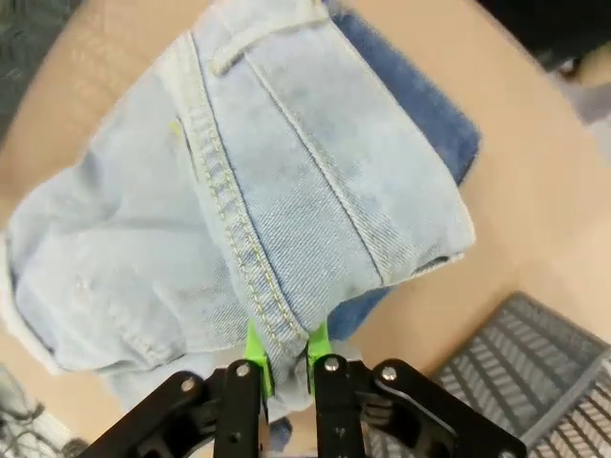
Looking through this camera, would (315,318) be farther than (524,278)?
No

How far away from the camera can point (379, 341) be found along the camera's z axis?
0.884 ft

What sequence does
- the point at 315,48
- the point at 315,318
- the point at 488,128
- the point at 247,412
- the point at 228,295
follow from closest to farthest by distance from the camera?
1. the point at 247,412
2. the point at 315,318
3. the point at 315,48
4. the point at 228,295
5. the point at 488,128

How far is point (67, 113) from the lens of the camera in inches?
9.17

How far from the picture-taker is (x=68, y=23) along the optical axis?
21.0 centimetres

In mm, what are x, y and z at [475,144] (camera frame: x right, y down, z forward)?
(106, -58, 193)

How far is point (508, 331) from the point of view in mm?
226

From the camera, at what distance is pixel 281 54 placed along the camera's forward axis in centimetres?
13.8

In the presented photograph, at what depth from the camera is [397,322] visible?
0.265 meters

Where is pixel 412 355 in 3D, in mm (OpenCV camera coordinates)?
(90, 98, 272)

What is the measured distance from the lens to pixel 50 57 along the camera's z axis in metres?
0.220

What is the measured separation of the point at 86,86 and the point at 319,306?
262 mm

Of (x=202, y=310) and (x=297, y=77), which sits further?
(x=202, y=310)

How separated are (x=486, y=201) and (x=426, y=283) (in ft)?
0.259

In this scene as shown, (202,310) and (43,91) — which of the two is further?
(43,91)

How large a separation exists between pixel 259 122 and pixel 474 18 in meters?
0.204

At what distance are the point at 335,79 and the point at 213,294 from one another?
117 mm

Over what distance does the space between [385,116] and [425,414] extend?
108 millimetres

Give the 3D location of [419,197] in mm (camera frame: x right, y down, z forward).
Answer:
(42, -15, 124)

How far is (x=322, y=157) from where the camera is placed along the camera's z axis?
0.127m

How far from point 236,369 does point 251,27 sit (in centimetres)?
15.0

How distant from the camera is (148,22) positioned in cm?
21.5

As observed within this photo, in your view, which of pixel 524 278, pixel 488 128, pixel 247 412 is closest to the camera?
pixel 247 412
